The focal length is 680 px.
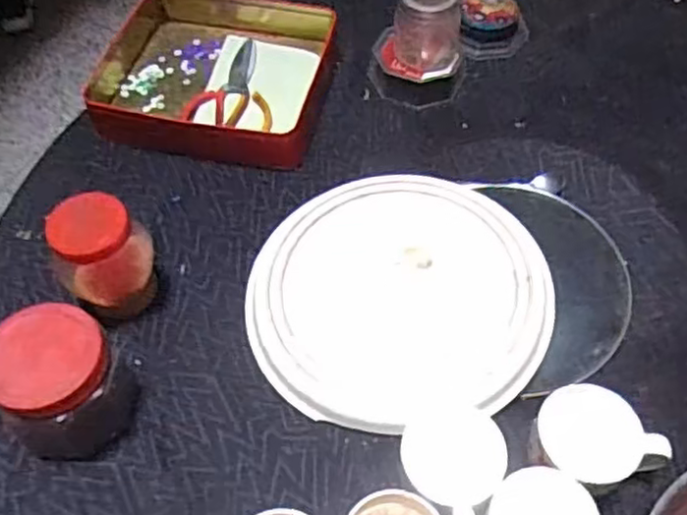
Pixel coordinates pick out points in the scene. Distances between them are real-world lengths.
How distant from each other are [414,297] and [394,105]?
291 millimetres

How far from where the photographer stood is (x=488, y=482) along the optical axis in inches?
20.93

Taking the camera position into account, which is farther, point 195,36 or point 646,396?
point 195,36

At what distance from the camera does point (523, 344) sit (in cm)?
65.0

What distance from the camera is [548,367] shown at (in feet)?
2.226

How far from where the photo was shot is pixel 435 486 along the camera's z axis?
53.7 cm

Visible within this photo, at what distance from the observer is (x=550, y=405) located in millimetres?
562

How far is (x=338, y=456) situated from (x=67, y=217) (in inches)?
12.85

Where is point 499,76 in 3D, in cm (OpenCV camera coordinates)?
(20.7, -24.0, 89.8)

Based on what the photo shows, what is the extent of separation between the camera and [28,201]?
78.5 cm

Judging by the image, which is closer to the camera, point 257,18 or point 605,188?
point 605,188

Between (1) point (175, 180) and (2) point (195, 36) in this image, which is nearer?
(1) point (175, 180)

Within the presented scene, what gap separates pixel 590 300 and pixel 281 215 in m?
0.350

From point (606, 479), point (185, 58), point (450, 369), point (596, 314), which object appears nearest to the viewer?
point (606, 479)

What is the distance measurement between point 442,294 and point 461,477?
205 millimetres

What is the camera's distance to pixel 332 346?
0.656 meters

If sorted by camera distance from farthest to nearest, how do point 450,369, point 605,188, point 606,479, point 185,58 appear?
point 185,58, point 605,188, point 450,369, point 606,479

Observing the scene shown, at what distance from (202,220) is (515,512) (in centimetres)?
45.9

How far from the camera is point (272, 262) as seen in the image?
2.363 ft

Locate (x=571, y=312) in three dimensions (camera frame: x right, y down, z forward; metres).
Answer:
(0.240, 0.057, 0.710)

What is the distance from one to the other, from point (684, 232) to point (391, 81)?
397 millimetres

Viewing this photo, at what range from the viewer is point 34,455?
0.625 meters

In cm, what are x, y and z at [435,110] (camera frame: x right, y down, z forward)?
(11.7, -18.5, 85.9)
